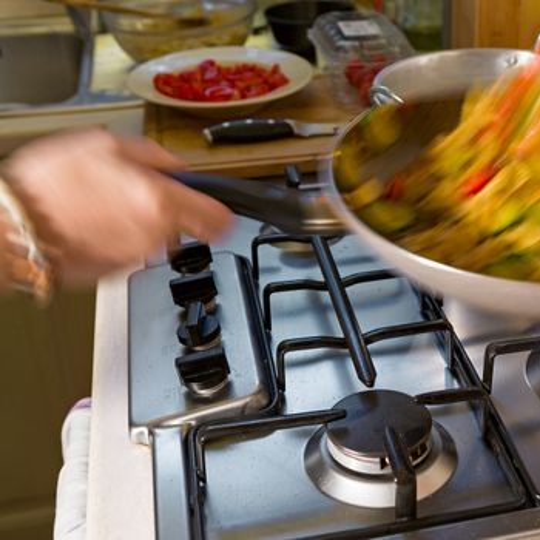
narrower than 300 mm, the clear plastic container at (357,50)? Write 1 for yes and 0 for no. 1
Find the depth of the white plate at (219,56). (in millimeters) roughly 1776 mm
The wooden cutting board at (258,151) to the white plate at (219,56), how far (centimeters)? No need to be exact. roughly 30 cm
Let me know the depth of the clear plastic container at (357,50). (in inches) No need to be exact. roughly 67 in
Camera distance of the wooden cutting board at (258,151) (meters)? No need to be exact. roughly 1.52 m
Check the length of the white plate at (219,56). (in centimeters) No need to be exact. roughly 22 cm
